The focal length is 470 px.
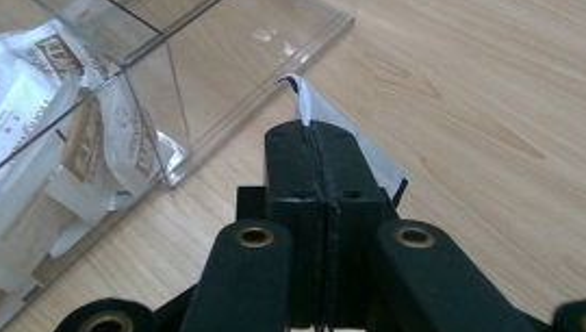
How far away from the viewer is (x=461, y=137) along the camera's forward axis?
30.3cm

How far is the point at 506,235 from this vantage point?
0.271m

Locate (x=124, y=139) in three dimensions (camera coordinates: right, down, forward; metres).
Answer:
(-0.088, -0.014, 0.242)

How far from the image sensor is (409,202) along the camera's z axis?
0.913ft

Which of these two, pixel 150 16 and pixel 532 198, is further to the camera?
pixel 150 16

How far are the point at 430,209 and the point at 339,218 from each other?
209mm

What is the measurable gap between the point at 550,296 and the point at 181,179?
208 millimetres

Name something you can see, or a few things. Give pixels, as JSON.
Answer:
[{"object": "white sachet", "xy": [304, 100]}]

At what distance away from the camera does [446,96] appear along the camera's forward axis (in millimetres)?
319

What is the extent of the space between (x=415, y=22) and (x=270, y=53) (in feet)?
0.455

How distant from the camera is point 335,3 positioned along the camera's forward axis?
30.3 centimetres

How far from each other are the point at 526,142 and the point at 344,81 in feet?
0.395

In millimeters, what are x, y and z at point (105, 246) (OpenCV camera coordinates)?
(-104, 44, 259)

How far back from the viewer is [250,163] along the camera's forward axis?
0.945 feet

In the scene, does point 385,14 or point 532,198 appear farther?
point 385,14

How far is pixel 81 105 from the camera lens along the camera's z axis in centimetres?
22.2

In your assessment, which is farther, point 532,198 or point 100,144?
point 532,198

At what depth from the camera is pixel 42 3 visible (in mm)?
198
